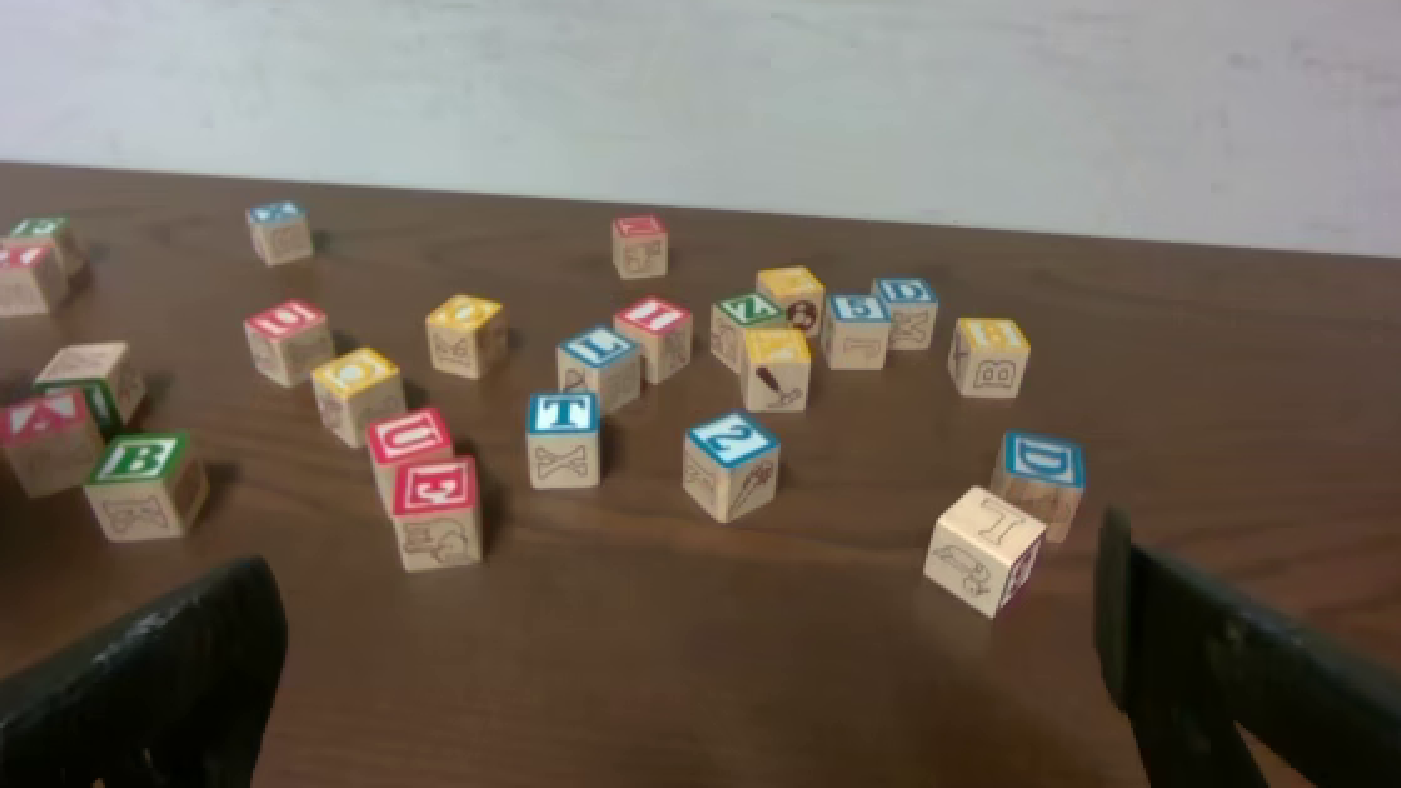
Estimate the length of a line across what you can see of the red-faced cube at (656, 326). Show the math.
Actual size ≈ 4.0 cm
Edges: (641, 301), (682, 367)
Size in the image = √((682 − 641)² + (367 − 301)²) = 78 px
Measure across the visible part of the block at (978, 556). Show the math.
Actual size ≈ 4.0 cm
Edges: (956, 594), (1010, 504)
Size in the image = √((1010 − 956)² + (594 − 504)²) = 105 px
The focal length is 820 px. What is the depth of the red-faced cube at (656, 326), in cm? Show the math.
Depth = focal length × actual size / size in the image = 820 × 4.0 / 78 = 42.1 cm
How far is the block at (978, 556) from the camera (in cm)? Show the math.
Depth = focal length × actual size / size in the image = 820 × 4.0 / 105 = 31.2 cm
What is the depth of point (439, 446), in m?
0.331
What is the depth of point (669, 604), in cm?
30.5
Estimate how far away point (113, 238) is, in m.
0.555
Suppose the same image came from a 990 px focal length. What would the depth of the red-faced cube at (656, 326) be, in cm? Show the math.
Depth = focal length × actual size / size in the image = 990 × 4.0 / 78 = 50.8 cm
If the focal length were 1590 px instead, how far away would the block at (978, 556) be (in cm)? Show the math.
Depth = focal length × actual size / size in the image = 1590 × 4.0 / 105 = 60.6 cm
